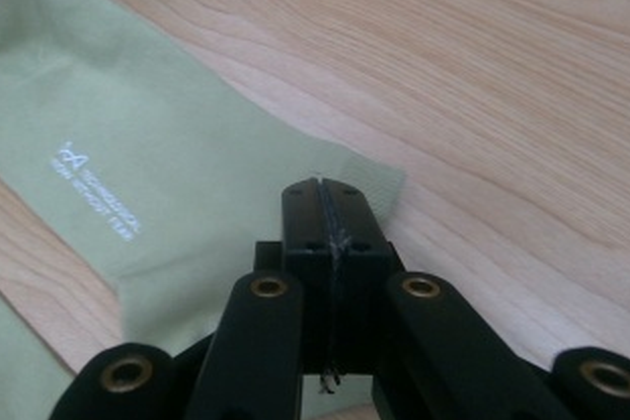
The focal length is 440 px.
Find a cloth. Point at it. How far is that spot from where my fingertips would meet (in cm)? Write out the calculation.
Where the fingertips would meet: pixel (309, 224), depth ≈ 11.2 cm
Cloth: pixel (148, 163), depth ≈ 15.3 cm
Ahead = object depth - fingertip depth = 15.3 - 11.2 = 4.1 cm
Right of the fingertips ≈ -5.3 cm
Down from the fingertips ≈ -1.9 cm
Straight-line distance = sqrt(ahead^2 + right^2 + down^2) = sqrt(4.1^2 + (-5.3)^2 + (-1.9)^2) = 7.0 cm
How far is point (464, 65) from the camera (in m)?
0.161
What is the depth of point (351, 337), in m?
0.078
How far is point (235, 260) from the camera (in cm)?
13.8
